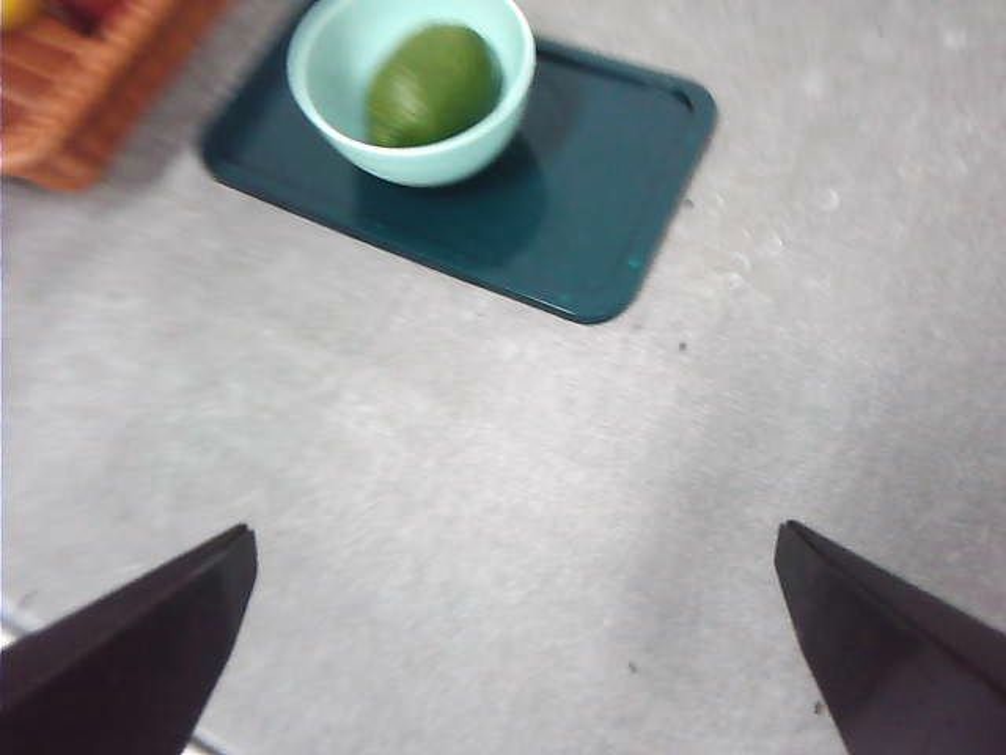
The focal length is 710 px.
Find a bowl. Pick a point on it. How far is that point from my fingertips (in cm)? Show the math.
Where the fingertips would meet: pixel (521, 545), depth: about 12.3 cm
Bowl: pixel (340, 109), depth: about 36.9 cm
Forward = object depth - fingertip depth = 36.9 - 12.3 = 24.6 cm
Right of the fingertips: about -9.2 cm
Down from the fingertips: about -16.8 cm
Distance = sqrt(forward^2 + right^2 + down^2) = sqrt(24.6^2 + (-9.2)^2 + (-16.8)^2) = 31.2 cm
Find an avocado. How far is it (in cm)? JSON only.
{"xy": [431, 84], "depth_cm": 35.1}
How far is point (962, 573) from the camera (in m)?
0.303
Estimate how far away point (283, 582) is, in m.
0.320
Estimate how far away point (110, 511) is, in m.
0.337
